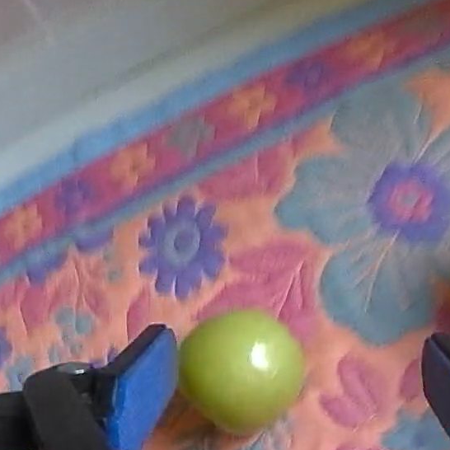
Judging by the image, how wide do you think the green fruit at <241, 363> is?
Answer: 4.7 cm
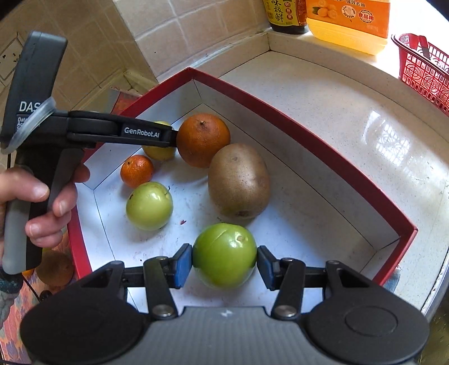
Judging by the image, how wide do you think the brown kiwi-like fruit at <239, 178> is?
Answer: 5.2 cm
